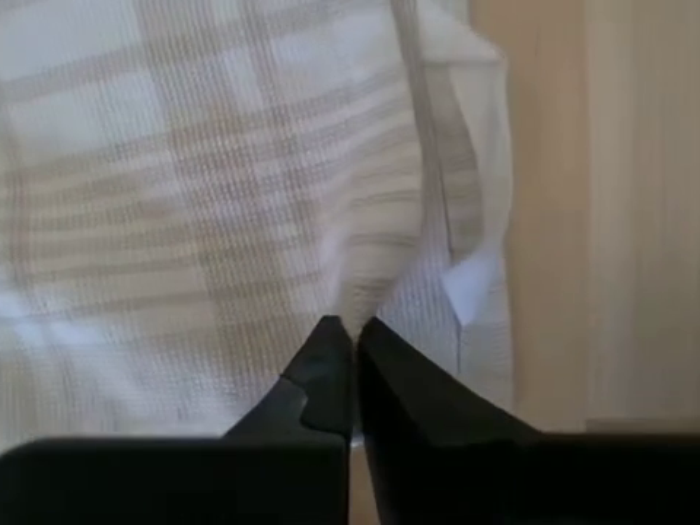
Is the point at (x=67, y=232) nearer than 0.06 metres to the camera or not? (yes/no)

No.

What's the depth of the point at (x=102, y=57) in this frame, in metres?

0.118 metres.

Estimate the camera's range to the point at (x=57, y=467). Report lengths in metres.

0.032 metres.

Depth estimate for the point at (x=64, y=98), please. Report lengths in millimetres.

119 millimetres.

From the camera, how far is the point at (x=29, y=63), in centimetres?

11.9 centimetres.

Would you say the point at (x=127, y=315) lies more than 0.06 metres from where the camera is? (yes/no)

Yes.

